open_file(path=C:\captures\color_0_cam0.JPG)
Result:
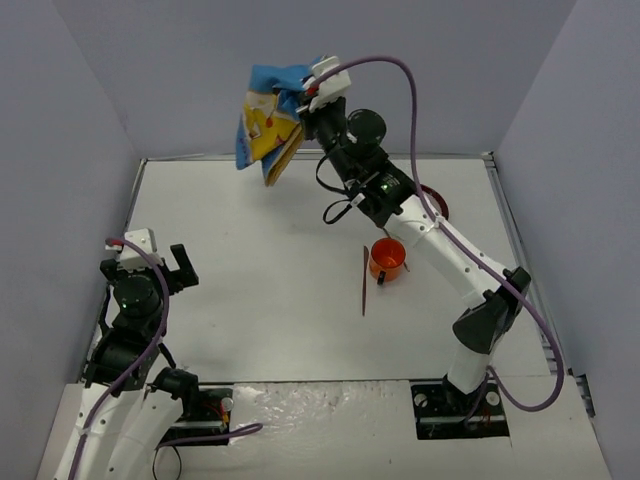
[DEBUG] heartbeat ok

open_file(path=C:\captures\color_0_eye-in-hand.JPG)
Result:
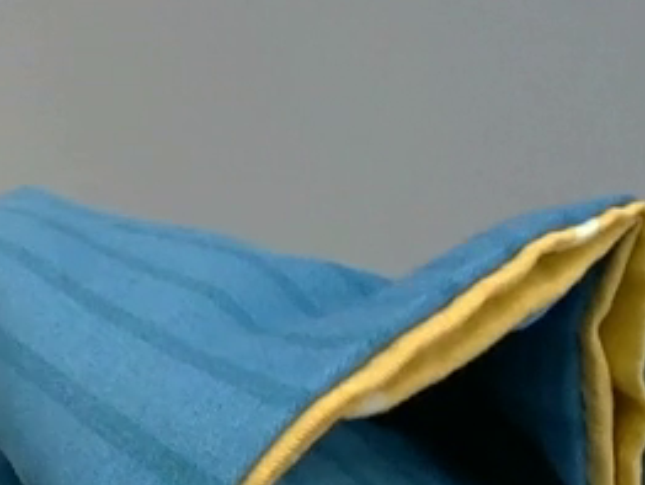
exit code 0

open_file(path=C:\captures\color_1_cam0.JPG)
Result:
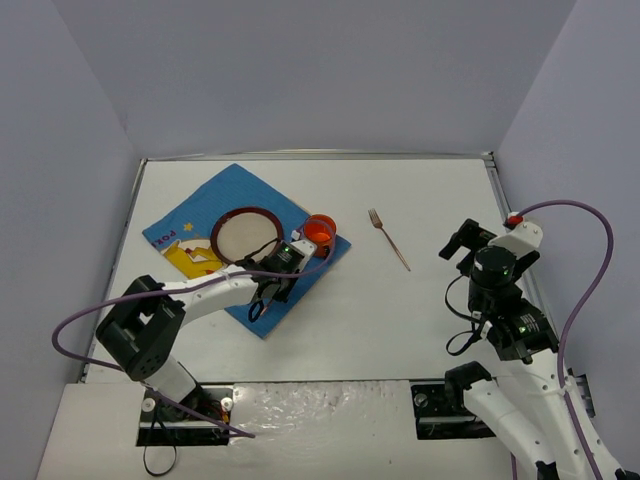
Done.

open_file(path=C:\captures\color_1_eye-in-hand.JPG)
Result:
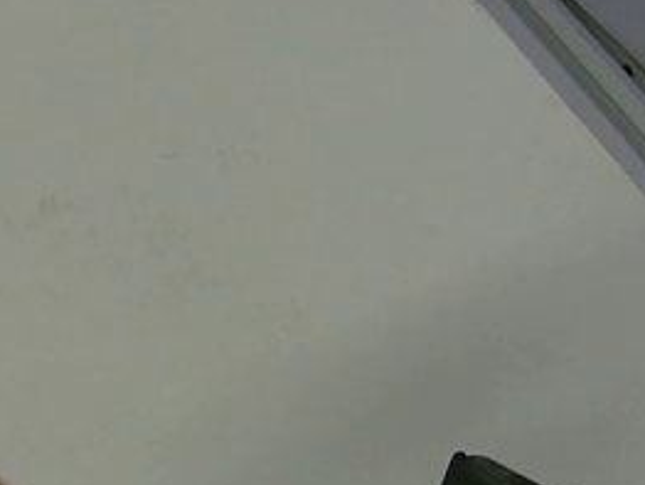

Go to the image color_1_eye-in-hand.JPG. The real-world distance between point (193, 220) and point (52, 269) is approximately 3 inches.
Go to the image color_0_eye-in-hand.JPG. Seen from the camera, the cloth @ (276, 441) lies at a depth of 4 inches.
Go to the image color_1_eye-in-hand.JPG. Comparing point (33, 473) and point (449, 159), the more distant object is point (449, 159).
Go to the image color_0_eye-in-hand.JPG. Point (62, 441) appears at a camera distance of 4 inches.
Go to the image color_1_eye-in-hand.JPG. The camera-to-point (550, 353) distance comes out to 17 inches.
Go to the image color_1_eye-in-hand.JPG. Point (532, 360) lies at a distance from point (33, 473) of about 9 inches.
